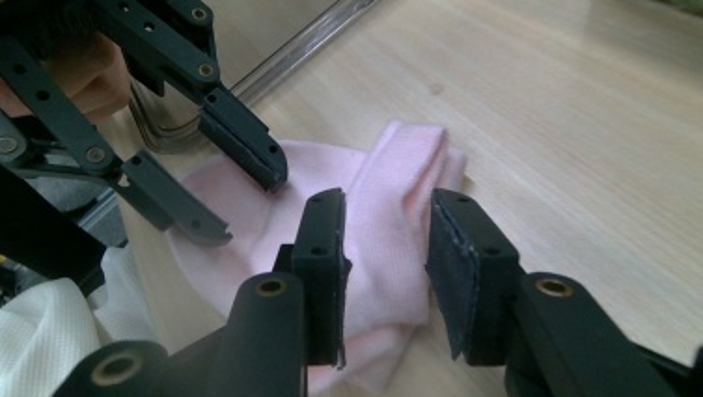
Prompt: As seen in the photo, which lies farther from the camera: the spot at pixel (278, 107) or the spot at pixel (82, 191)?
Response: spot at pixel (82, 191)

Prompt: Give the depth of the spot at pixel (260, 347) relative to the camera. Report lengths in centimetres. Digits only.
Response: 5.4

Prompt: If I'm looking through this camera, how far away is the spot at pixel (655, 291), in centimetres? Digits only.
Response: 10.7

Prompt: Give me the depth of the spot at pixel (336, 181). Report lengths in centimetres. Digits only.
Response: 16.1

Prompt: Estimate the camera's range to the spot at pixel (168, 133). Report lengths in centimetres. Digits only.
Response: 21.0

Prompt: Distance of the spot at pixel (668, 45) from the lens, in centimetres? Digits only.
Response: 13.8

